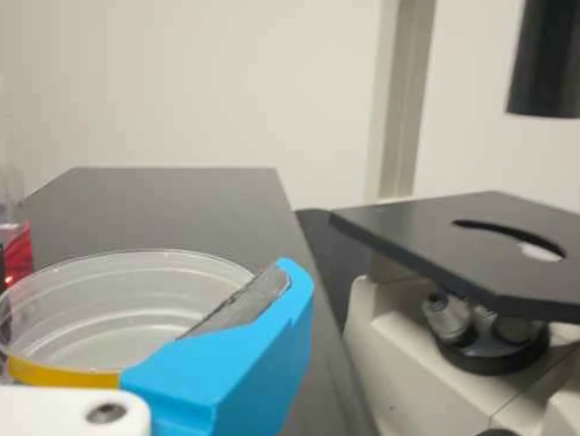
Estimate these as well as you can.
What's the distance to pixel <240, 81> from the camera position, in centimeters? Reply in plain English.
Estimated at 108.5 cm.
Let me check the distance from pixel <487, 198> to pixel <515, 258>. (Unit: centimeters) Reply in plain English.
Estimated: 14.7 cm.
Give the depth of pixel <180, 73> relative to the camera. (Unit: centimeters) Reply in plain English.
I'd estimate 107.5 cm.
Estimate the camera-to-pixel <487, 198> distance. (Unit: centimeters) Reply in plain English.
Around 43.8 cm.
